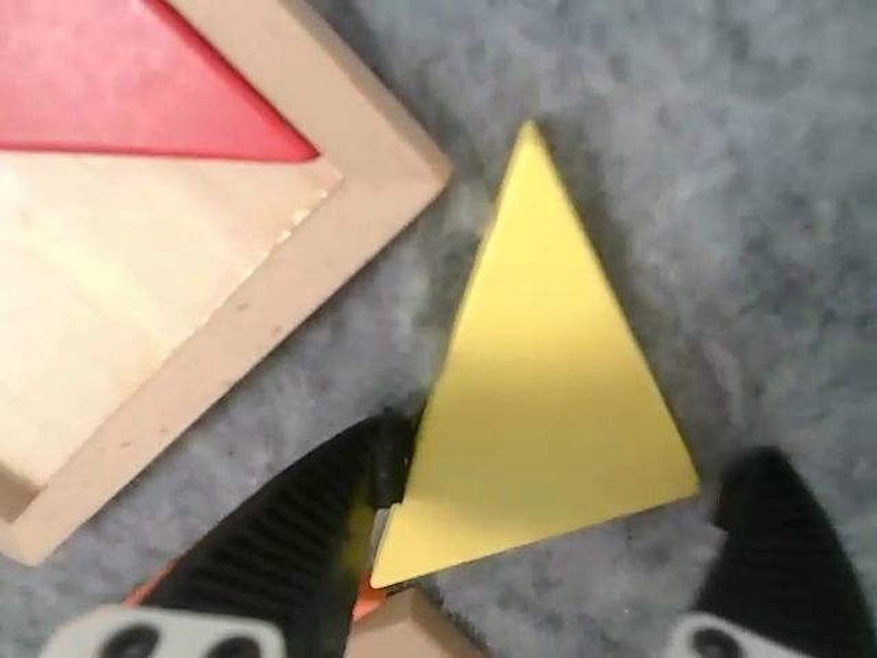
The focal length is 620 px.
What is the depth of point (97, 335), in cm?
10.4
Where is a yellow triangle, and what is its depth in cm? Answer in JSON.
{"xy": [550, 437], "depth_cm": 10.4}
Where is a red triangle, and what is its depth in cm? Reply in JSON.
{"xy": [102, 76], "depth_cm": 7.5}
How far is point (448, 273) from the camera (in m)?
0.096
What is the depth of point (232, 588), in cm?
7.9
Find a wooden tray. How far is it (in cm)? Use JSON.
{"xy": [156, 274], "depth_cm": 9.7}
